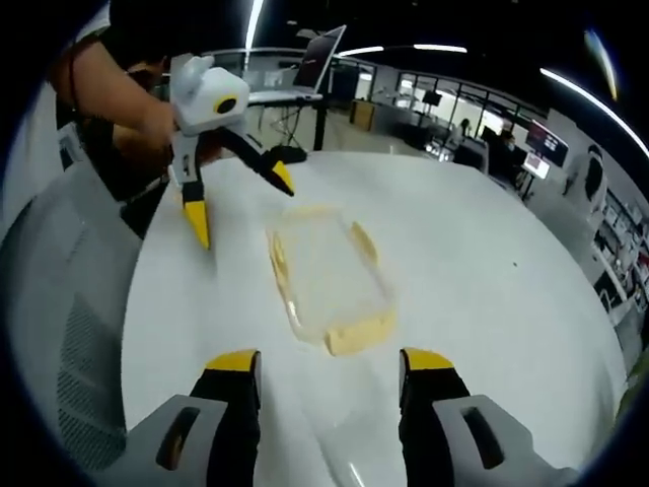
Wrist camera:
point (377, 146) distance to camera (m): 3.473
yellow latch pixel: (360, 333)
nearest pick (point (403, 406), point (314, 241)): point (403, 406)
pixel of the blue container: not visible
